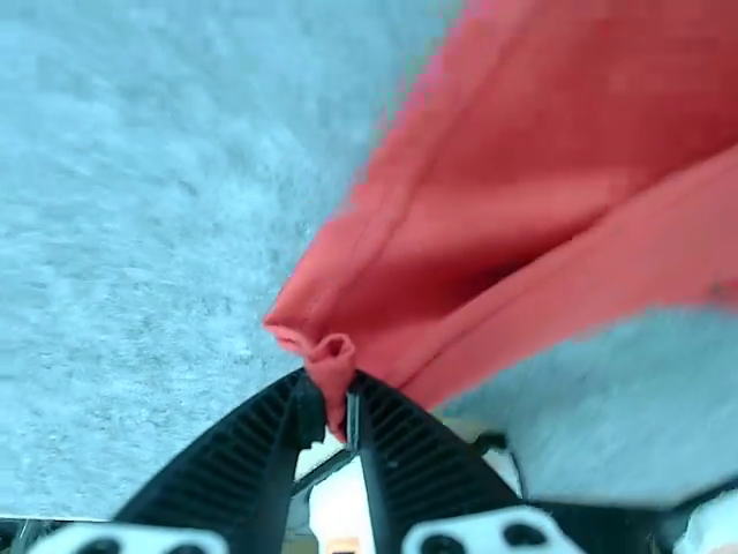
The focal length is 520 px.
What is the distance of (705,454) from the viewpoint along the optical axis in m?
0.29

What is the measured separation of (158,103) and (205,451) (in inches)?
3.86

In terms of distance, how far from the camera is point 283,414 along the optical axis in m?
0.11

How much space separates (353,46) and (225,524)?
0.12 m

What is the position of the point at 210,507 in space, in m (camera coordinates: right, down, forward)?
(-0.023, 0.037, 0.083)

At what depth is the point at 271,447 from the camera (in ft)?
0.32

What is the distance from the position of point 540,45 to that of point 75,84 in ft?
0.40

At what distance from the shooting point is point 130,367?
209 mm

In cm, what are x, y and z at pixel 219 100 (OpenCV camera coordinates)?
(-3.8, -4.8, 14.6)

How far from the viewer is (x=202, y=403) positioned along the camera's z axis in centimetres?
22.6

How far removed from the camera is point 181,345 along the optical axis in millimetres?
203

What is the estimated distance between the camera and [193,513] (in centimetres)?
8.3

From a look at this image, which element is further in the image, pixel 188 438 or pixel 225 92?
pixel 188 438

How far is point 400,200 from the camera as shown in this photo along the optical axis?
0.510 ft

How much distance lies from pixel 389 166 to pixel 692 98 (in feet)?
0.28

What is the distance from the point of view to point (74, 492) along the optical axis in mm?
261

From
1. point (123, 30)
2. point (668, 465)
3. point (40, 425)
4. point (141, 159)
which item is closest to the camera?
point (123, 30)

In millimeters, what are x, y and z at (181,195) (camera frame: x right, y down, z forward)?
(-54, -24, 163)

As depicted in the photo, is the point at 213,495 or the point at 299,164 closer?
the point at 213,495

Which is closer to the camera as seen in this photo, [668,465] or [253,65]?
[253,65]

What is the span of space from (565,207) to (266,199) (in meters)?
0.09

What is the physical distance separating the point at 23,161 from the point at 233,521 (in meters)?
0.13

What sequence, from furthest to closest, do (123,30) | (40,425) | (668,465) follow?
(668,465), (40,425), (123,30)
